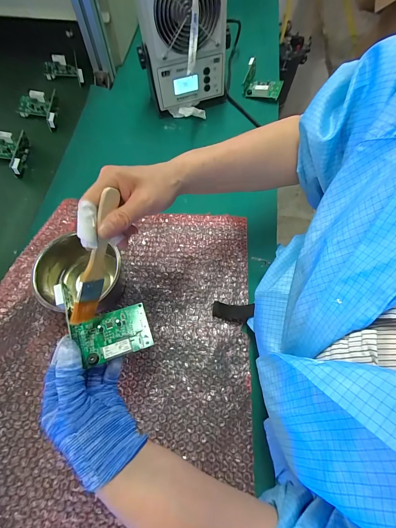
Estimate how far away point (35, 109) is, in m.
0.572
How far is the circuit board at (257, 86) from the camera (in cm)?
60.8
